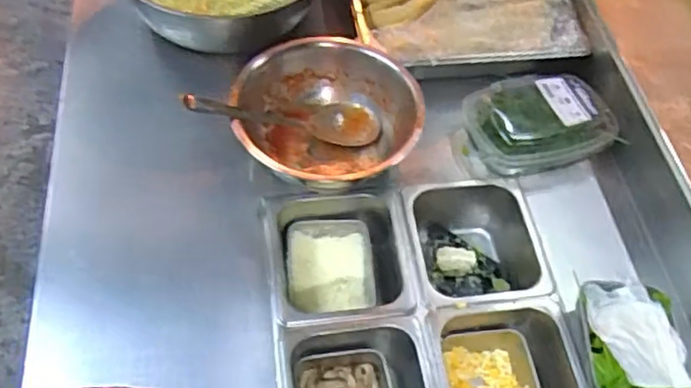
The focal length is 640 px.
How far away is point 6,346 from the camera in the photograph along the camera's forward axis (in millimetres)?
1487

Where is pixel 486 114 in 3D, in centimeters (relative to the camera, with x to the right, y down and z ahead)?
(19.3, -10.8, 87.9)

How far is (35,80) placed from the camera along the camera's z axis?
75.87 inches

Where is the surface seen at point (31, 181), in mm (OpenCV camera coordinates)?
(-834, -32, 1714)

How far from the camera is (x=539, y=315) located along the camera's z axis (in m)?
0.75

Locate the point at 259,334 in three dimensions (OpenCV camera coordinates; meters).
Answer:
(-0.097, 0.160, 0.733)

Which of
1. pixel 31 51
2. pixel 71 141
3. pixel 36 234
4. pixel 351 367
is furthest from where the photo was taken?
pixel 31 51

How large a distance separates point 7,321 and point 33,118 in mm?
598

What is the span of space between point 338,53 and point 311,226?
0.792 feet

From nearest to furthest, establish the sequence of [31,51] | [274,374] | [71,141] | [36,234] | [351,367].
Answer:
[274,374], [351,367], [71,141], [36,234], [31,51]

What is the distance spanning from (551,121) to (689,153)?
1.32 metres

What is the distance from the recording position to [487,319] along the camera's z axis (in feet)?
2.45

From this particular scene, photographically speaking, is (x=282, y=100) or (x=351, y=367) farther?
(x=282, y=100)

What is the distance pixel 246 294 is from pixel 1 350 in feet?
3.28

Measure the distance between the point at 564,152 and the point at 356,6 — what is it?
369mm

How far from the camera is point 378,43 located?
2.917ft

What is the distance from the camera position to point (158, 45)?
1014 mm

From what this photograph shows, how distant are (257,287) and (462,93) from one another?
385 millimetres

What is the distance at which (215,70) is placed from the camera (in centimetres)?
101.8

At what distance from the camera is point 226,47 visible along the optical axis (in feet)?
3.07

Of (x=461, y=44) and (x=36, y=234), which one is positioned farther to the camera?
(x=36, y=234)

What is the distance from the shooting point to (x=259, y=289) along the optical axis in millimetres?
786

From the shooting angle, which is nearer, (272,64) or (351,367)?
(351,367)
